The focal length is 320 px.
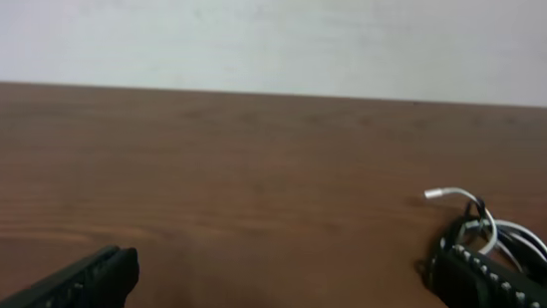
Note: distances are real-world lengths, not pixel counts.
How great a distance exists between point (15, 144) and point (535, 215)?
2.131 ft

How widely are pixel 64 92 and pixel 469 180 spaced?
638mm

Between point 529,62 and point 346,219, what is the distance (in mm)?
615

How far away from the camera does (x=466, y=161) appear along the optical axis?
0.478m

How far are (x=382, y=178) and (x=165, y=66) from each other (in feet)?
1.328

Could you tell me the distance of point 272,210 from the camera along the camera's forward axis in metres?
0.352

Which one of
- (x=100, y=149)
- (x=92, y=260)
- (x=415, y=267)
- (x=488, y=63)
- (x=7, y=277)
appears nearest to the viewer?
(x=92, y=260)

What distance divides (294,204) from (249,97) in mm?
291

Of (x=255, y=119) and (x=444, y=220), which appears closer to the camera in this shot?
(x=444, y=220)

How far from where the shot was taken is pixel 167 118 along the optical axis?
500 millimetres

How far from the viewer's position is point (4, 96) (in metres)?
0.509

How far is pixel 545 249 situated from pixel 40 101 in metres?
0.670

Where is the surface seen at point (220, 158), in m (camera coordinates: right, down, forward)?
(-0.068, 0.006, 0.424)

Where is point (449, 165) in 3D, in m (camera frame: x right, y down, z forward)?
(0.260, 0.018, 0.465)

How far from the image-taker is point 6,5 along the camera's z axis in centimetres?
49.1

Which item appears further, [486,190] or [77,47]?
[77,47]

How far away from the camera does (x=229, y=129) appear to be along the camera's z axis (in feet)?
1.614

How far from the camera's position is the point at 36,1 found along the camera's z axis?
1.617ft

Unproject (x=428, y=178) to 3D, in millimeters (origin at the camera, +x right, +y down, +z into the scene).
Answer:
(211, 34, 429)

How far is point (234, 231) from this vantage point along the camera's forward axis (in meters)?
0.322

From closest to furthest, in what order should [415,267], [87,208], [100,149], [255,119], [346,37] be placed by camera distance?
1. [415,267]
2. [87,208]
3. [100,149]
4. [255,119]
5. [346,37]

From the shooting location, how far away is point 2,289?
0.833 ft
